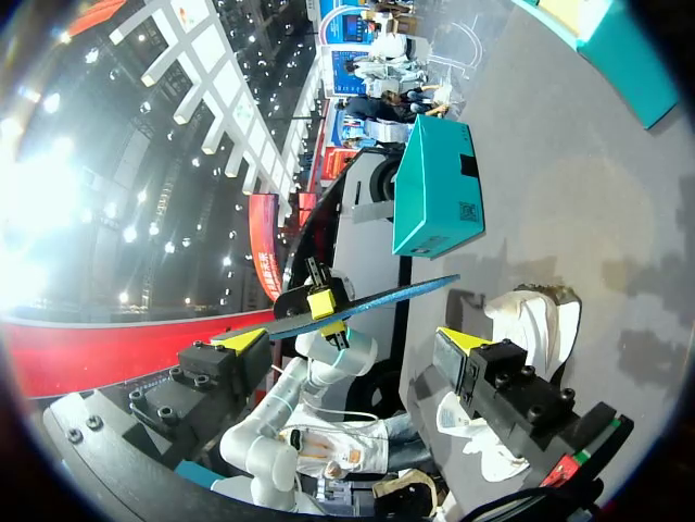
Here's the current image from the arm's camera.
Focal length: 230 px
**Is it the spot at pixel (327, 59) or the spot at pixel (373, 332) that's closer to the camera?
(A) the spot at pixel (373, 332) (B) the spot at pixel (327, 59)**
(A) the spot at pixel (373, 332)

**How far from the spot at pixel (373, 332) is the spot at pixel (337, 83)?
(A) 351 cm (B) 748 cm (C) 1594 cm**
(B) 748 cm

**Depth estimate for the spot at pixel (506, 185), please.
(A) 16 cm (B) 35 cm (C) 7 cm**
(B) 35 cm

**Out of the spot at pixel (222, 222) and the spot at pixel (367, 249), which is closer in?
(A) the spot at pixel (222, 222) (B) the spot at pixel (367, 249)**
(B) the spot at pixel (367, 249)

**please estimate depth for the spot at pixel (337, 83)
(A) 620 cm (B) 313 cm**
(A) 620 cm

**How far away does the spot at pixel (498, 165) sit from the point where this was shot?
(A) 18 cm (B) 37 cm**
(B) 37 cm

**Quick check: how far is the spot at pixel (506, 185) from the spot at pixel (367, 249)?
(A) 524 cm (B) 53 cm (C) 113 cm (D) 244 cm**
(D) 244 cm

